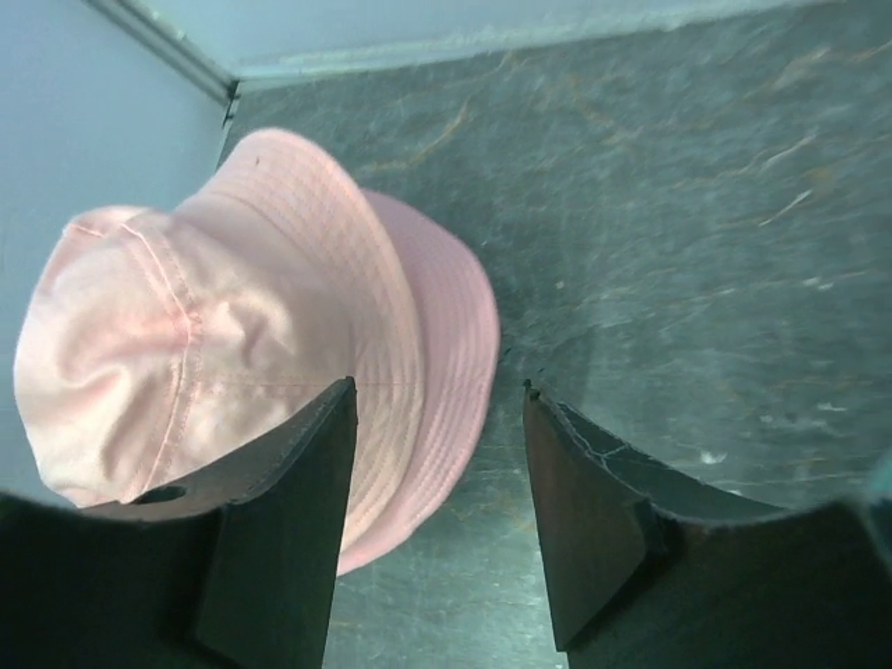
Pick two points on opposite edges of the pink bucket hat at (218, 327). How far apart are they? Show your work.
Actual size ~ 22.3 cm
Opposite edges: (40, 281), (488, 398)
Size in pixels = sqrt((488 - 40)**2 + (398 - 281)**2) = 463 px
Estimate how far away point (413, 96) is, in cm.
54.2
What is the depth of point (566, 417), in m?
0.116
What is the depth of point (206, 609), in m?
0.061
